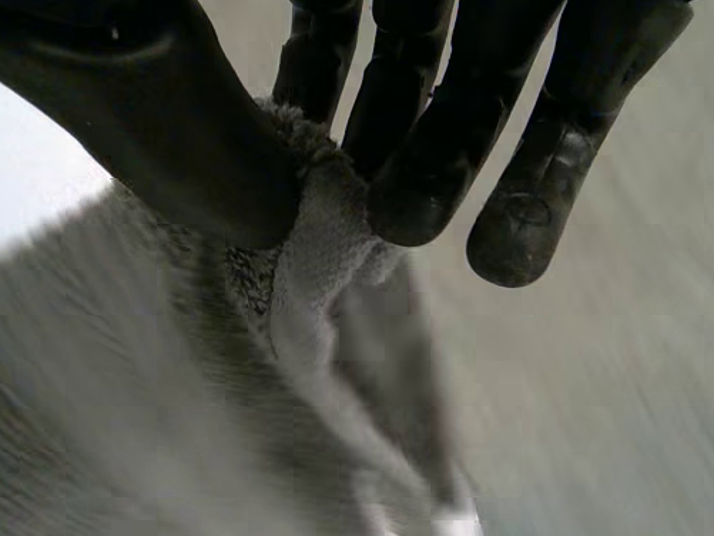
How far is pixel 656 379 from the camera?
563 mm

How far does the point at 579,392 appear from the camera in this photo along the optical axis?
0.58 meters

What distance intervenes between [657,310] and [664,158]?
0.14 meters

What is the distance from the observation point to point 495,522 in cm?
63.5

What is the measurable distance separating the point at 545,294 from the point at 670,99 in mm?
207

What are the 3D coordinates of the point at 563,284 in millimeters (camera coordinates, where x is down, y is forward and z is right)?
(17, 566, 205)

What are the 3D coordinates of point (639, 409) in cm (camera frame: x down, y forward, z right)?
(14.4, 57.2, 28.5)

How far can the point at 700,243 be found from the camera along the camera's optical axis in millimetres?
530

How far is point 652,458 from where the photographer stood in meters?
0.58

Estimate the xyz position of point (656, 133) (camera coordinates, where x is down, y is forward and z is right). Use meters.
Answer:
(-0.122, 0.521, 0.271)

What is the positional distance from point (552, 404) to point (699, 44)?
0.36 metres

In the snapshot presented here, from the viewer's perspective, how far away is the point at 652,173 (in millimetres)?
528

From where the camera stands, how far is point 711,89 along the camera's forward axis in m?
0.51

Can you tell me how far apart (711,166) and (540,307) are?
0.20m

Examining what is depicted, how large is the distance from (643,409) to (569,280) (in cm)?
15.3

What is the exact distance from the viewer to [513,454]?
0.61 m

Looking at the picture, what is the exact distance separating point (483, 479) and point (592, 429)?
0.13 meters

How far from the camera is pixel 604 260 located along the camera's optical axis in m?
0.55
